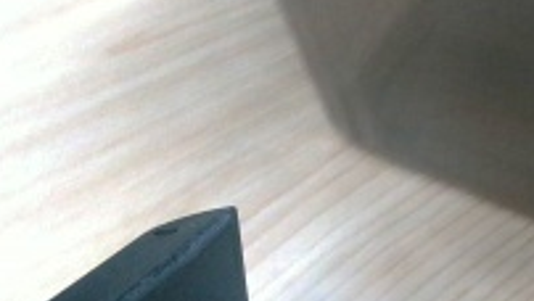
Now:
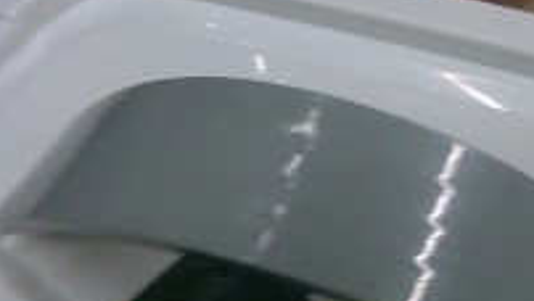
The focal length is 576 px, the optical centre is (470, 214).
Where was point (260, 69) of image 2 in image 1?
out of view
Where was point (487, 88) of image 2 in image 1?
out of view
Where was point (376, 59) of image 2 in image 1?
out of view
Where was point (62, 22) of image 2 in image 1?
out of view
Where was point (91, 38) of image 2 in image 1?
out of view
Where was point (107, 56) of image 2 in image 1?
out of view
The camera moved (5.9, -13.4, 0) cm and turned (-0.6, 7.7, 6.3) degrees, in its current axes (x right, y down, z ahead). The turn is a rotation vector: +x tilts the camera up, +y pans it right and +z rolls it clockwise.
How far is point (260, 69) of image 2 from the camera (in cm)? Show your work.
Match in image 1: out of view, so can't triangulate
Depth by eye ≈ 16.8 cm
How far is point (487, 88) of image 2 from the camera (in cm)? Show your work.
Match in image 1: out of view, so can't triangulate
Depth by eye ≈ 16.9 cm
